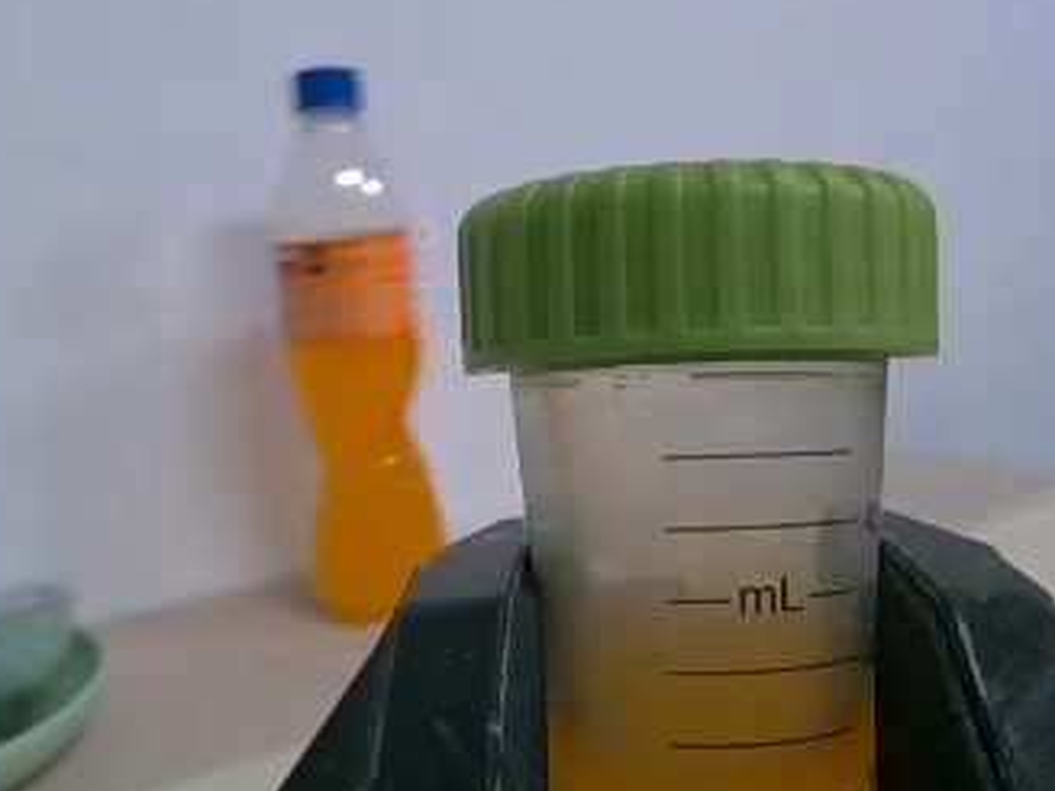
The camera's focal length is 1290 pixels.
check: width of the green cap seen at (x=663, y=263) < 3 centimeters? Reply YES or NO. YES
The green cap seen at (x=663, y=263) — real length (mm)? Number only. 32
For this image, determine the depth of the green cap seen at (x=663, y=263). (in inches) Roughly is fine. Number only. 3
